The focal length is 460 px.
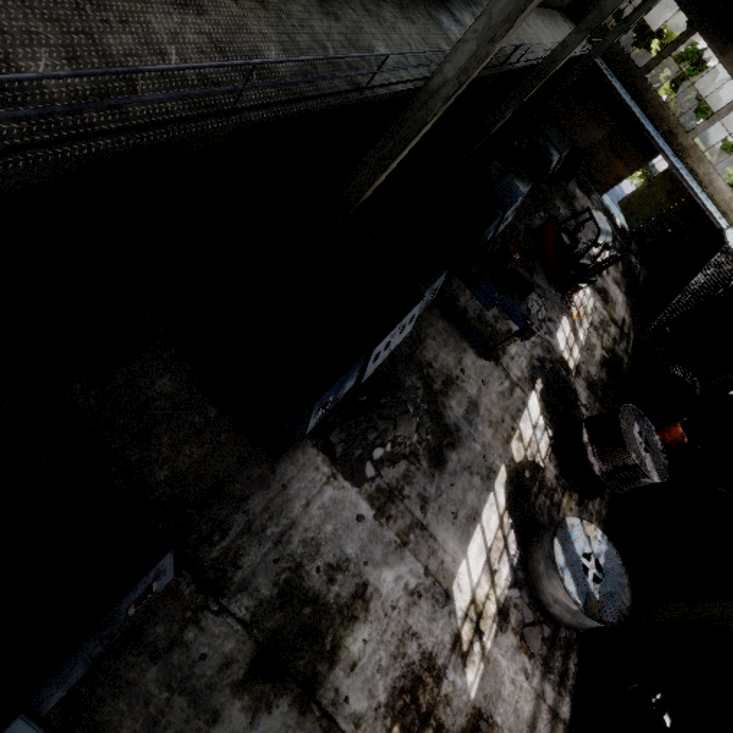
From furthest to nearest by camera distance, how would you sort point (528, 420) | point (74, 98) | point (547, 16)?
point (547, 16) > point (528, 420) > point (74, 98)

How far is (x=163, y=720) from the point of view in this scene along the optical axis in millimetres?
5639

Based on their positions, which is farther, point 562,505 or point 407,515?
point 562,505

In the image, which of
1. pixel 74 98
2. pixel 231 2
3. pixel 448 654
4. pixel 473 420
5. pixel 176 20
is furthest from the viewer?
pixel 473 420

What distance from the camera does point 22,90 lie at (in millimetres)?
3251

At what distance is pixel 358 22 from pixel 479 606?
1052 centimetres

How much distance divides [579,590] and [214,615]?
23.0 feet

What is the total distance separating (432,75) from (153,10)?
4470mm

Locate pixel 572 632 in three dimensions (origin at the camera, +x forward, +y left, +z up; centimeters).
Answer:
(1021, -443, -570)

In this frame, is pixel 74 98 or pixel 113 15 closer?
pixel 74 98

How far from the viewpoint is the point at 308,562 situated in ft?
24.3

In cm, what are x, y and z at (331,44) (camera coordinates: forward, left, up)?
(628, 50, 456)

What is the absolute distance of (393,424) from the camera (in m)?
9.10

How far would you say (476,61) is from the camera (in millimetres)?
6928

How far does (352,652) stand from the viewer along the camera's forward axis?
7249 mm

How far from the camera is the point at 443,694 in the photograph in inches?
309

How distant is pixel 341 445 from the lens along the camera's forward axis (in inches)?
340

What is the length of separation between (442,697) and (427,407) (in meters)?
5.17

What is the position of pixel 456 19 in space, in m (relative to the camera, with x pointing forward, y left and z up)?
(10.46, -2.14, 8.23)

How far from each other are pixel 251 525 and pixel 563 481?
28.6 ft

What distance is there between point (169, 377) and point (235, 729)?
15.5 ft

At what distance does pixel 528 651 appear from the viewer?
30.5 feet

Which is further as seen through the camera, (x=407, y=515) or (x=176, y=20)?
(x=407, y=515)
